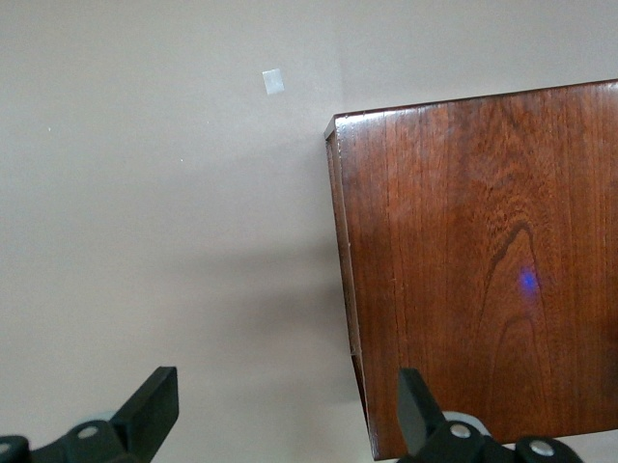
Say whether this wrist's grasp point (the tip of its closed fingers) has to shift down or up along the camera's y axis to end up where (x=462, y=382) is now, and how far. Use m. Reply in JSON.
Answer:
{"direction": "down", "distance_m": 0.082}

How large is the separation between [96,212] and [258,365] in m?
0.331

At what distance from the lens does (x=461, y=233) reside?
0.337m

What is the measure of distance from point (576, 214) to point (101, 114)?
0.576 meters

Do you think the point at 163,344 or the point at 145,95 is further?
the point at 163,344

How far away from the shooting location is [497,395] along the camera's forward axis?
37.0 centimetres

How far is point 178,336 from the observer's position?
572mm

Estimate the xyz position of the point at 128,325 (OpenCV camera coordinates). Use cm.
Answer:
(-28.0, 13.7, 56.8)

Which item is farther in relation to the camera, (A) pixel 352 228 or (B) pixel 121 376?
(B) pixel 121 376

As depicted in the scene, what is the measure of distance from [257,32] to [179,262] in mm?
339

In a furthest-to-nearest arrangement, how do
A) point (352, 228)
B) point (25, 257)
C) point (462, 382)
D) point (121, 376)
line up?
point (121, 376) > point (25, 257) > point (462, 382) > point (352, 228)

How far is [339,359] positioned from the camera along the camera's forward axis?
58.6 centimetres

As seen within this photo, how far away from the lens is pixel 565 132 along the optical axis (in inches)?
12.66

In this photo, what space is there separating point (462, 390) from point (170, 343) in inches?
16.58

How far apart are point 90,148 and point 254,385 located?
1.401 ft

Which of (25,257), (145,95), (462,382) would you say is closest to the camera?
(462,382)

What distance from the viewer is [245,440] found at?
609 mm

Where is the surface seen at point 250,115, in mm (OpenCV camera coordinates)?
(-85, -166, 514)

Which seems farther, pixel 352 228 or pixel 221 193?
pixel 221 193

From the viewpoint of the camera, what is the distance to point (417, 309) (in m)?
0.350

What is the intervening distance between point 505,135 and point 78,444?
1.146ft

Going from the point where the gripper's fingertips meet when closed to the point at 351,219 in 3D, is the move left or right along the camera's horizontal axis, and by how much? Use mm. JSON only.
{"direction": "right", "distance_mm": 45}

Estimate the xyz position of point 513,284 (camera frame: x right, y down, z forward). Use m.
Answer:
(0.188, 0.045, 0.347)

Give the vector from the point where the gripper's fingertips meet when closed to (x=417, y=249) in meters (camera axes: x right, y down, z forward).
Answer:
(0.106, -0.050, 0.174)

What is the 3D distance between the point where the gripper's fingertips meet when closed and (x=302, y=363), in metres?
0.443

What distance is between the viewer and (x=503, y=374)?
36.6 cm

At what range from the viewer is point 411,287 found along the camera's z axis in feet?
1.134
